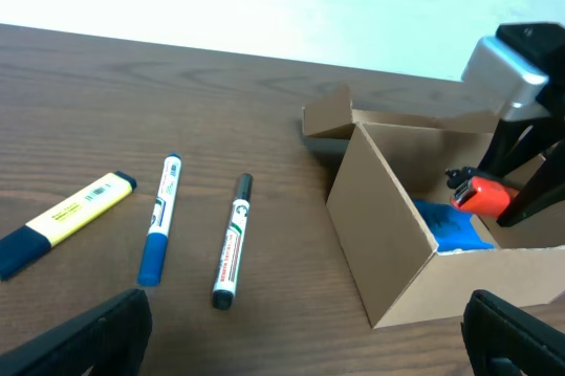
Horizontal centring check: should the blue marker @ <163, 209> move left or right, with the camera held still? right
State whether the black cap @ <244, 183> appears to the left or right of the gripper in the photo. left
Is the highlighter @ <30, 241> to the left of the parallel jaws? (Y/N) Y
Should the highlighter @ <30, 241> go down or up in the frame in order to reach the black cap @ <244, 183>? up
